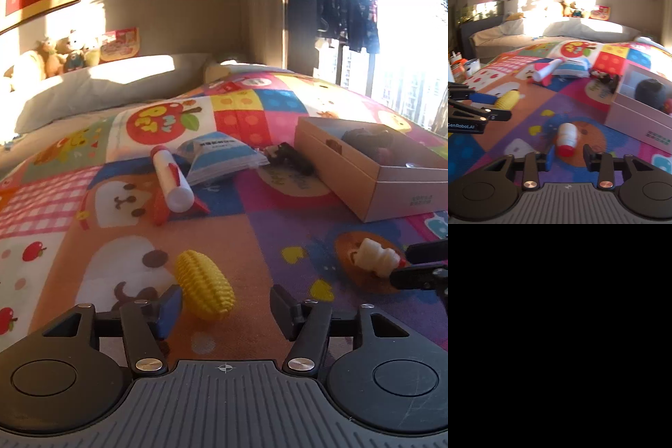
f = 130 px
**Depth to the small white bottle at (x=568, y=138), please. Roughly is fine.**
6 in from the camera.

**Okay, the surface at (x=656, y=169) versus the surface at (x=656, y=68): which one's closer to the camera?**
Looks like the surface at (x=656, y=169).

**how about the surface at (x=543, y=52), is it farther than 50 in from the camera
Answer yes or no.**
No.

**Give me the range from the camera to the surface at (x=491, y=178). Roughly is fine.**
It's roughly 2 in from the lens.

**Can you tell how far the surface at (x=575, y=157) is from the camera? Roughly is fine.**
About 7 in.

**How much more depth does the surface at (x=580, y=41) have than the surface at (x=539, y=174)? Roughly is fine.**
I'd say 14 in.

